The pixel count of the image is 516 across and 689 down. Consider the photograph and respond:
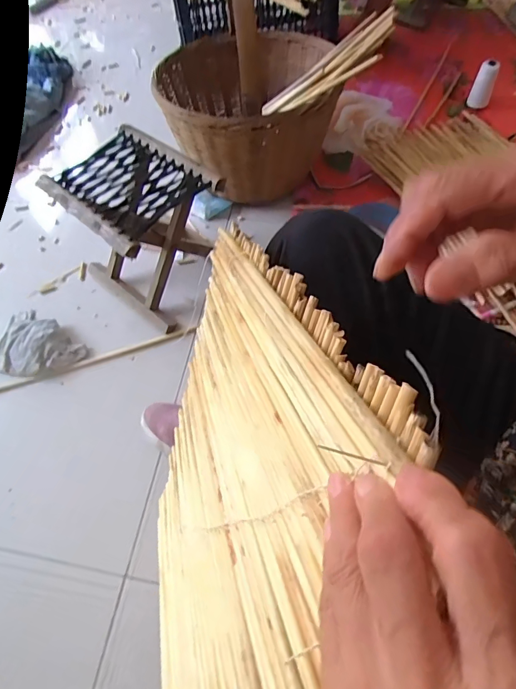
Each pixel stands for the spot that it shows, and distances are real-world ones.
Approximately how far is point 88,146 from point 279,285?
1.11 m

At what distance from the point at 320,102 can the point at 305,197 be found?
0.21 m

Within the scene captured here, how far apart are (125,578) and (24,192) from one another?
3.175ft

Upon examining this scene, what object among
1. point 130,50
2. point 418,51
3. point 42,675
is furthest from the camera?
point 130,50

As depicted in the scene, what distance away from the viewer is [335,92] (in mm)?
837

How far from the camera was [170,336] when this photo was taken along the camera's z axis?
2.860 ft

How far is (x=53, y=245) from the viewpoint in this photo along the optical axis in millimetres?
1023

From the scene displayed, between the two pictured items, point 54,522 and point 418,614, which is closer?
point 418,614

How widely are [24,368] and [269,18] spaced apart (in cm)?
107.3

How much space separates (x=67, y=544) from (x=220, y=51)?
1131mm

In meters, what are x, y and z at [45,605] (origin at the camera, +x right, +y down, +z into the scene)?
(-0.332, 0.408, 0.660)

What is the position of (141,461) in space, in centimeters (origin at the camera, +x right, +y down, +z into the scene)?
(-21.7, 21.7, 78.5)

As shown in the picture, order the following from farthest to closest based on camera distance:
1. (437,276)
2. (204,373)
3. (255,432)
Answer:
(204,373), (255,432), (437,276)

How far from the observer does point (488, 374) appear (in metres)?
0.43

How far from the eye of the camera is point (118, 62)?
4.479 feet

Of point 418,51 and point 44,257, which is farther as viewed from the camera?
point 418,51

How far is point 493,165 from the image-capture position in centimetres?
17.9

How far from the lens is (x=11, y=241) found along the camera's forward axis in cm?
103.1

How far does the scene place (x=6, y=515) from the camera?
28.53 inches

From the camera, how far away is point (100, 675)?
2.001 ft

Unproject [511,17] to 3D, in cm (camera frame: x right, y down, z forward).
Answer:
(81.1, -104.4, 134.8)

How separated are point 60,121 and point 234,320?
1174mm
